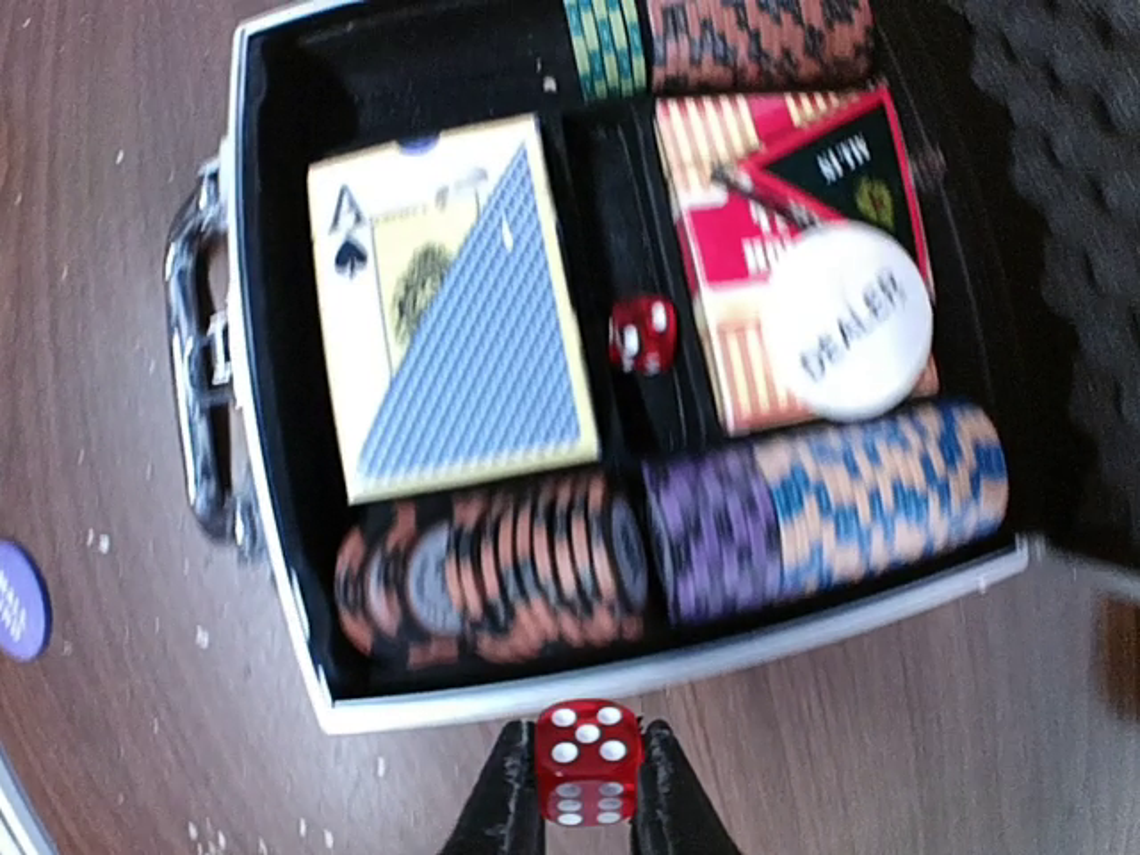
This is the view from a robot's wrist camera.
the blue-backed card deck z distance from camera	14.4 centimetres
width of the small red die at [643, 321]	1.7 centimetres
